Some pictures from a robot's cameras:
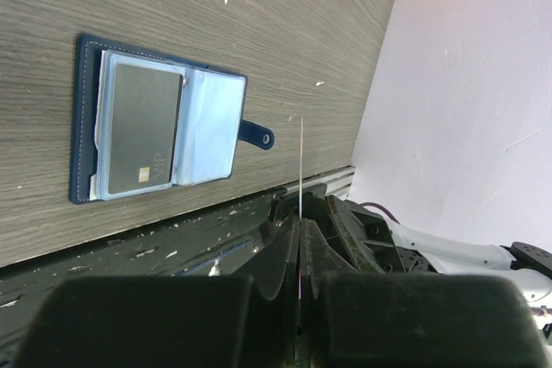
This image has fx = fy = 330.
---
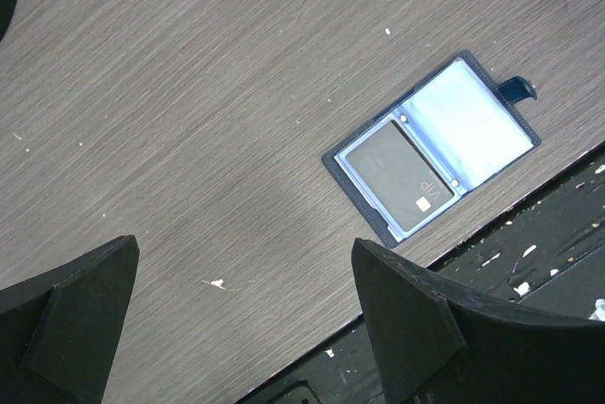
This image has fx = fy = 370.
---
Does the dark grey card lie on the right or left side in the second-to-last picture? left
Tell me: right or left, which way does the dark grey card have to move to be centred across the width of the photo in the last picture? left
